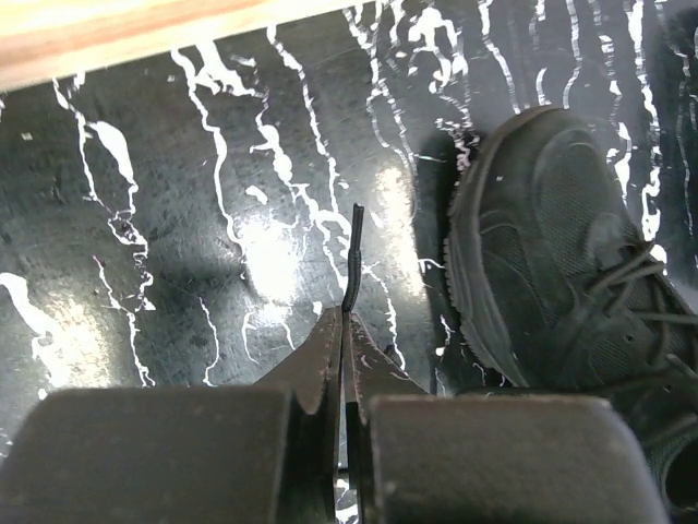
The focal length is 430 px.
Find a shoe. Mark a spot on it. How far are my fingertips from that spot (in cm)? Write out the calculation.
Where the fingertips would meet: pixel (345, 321), depth ≈ 14.9 cm
Shoe: pixel (568, 306), depth ≈ 22.1 cm
Forward = object depth − fingertip depth = 22.1 − 14.9 = 7.2 cm
Right of the fingertips ≈ 11.6 cm
Down from the fingertips ≈ 0.2 cm
Distance = √(forward² + right² + down²) = √(7.2² + 11.6² + 0.2²) = 13.7 cm
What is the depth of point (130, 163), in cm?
18.6
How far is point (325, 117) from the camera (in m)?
0.222
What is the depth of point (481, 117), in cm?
26.6
